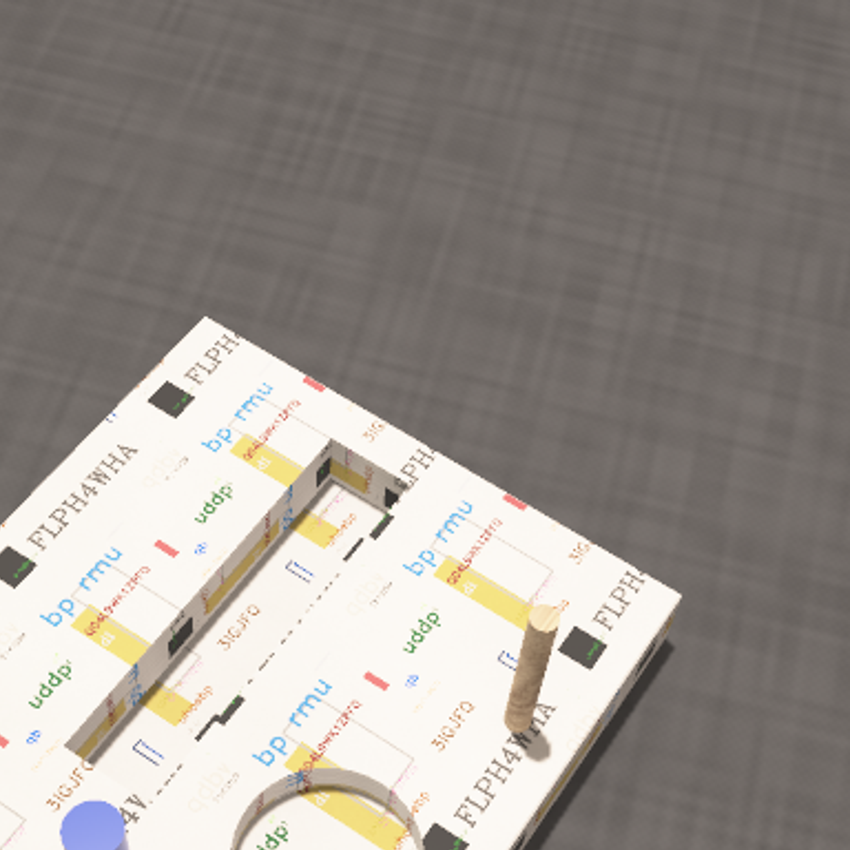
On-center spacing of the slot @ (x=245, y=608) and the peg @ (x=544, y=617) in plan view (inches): 2.4
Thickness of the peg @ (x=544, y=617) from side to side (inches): 0.2
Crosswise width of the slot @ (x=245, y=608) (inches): 0.8
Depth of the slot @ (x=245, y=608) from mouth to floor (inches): 0.6
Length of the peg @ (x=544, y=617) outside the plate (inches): 1.7
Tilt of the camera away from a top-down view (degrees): 36
